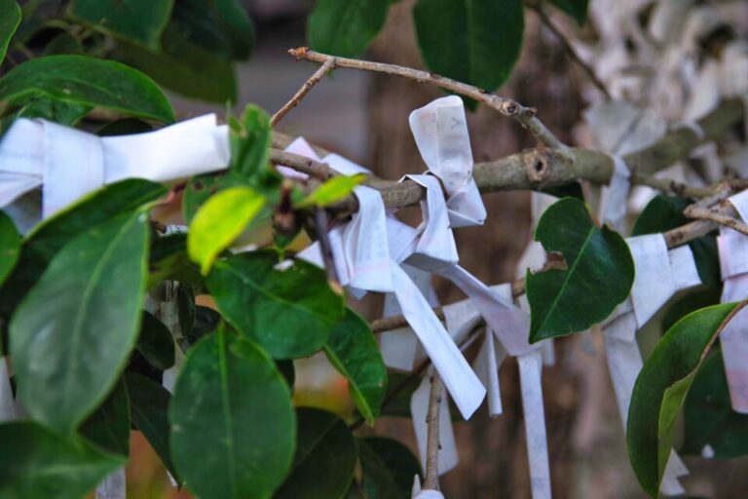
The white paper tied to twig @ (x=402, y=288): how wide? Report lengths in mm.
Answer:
21
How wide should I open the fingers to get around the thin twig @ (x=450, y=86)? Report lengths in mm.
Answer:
4
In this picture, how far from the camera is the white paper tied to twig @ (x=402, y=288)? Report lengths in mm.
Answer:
497
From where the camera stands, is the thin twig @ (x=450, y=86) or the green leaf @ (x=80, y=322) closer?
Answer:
green leaf
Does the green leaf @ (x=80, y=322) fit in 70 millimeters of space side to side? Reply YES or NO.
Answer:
YES.
